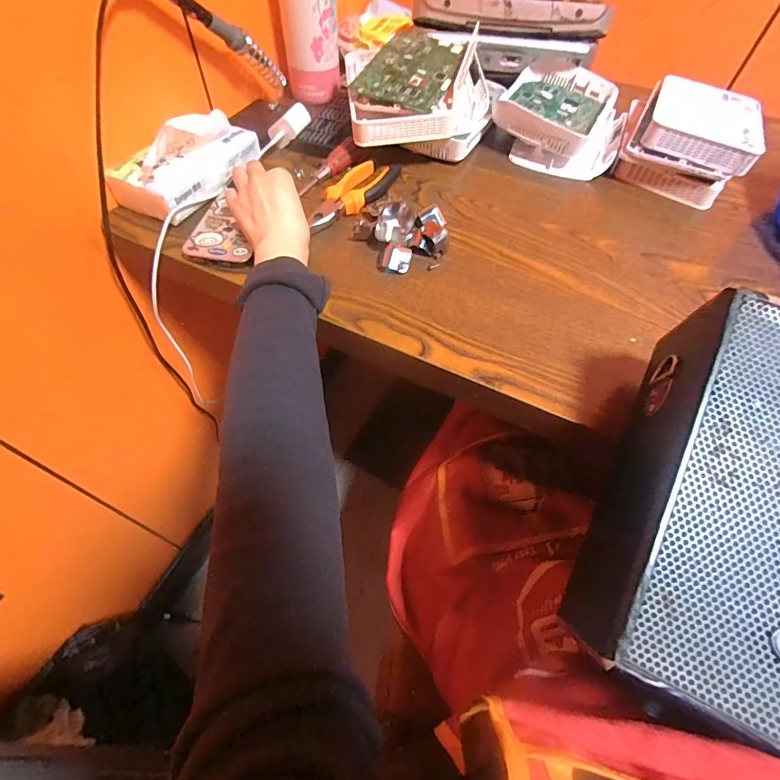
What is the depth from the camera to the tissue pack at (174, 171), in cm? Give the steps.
Edges: (119, 205), (224, 113)
Actual size across the line of sight ≈ 15.4 cm
Size in the image = √((224 − 119)² + (205 − 113)²) = 140 px
Focal length ≈ 410 px
Distance = focal length × actual size ÷ size in the image = 410 × 15.4 ÷ 140 = 45.1 cm
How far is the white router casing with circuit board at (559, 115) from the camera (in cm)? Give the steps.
Edges: (492, 117), (626, 117)
Actual size across the line of sight ≈ 18.7 cm
Size in the image = 626 − 492 = 134 px
Distance = focal length × actual size ÷ size in the image = 410 × 18.7 ÷ 134 = 57.2 cm
